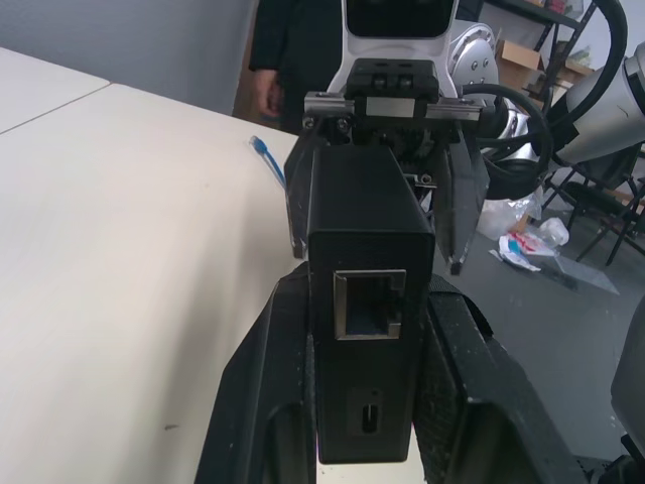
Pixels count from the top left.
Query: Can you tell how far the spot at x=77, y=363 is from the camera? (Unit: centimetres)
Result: 20.1 cm
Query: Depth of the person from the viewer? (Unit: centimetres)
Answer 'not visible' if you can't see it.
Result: 87.4 cm
